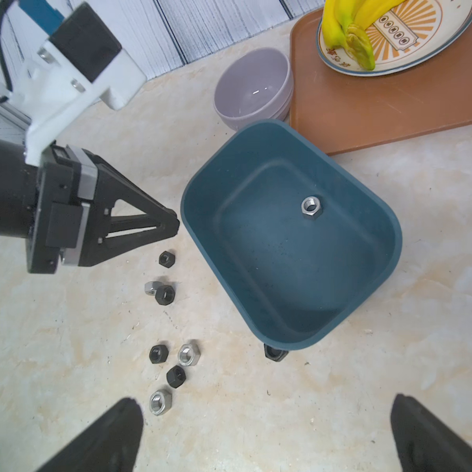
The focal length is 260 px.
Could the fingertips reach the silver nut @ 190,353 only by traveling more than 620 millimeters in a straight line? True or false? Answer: false
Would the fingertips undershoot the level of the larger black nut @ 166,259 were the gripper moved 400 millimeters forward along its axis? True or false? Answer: false
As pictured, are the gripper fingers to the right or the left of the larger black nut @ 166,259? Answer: right
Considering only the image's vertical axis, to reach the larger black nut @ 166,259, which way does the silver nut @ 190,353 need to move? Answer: up
